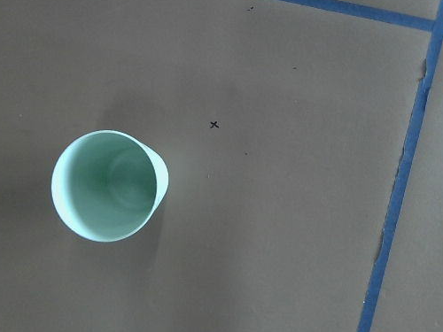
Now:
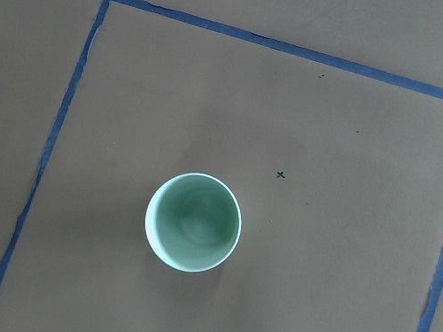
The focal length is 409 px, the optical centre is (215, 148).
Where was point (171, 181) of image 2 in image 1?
[76, 144]
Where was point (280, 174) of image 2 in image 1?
[214, 124]
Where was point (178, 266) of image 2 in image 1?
[95, 237]
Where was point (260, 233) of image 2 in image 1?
[197, 191]
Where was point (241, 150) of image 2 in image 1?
[168, 101]
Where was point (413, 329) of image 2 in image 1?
[367, 275]
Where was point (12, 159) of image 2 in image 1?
out of view
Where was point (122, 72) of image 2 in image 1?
[27, 26]
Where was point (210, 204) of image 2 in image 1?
[139, 164]
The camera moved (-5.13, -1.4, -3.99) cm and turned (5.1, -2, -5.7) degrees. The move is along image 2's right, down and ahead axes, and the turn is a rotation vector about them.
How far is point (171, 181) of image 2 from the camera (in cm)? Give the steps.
Same point in image 1: (76, 144)
Lens distortion: small
With the camera's turn undone = (76, 144) rotated by (-5.1, 2, 5.7) degrees = (91, 167)
Disparity in x = 91 - 171 = -80 px
Pixels from centre = 91 - 215 = -124 px
Depth = (focal length * move right - pixels from centre * move ahead) / disparity = (409 * (-5.13) - (-124) * (-3.99)) / (-80) = (-2098.17 - 494.76) / (-80) = -2592.93 / (-80) = 32.4 cm
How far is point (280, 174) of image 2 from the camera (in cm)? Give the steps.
Same point in image 1: (214, 124)
Lens distortion: small
With the camera's turn undone = (214, 124) rotated by (-5.1, 2, 5.7) degrees = (229, 161)
Disparity in x = 229 - 280 = -51 px
Pixels from centre = 229 - 215 = 14 px
Depth = (focal length * move right - pixels from centre * move ahead) / disparity = (409 * (-5.13) - 14 * (-3.99)) / (-51) = (-2098.17 - (-55.86)) / (-51) = -2042.31 / (-51) = 40.0 cm
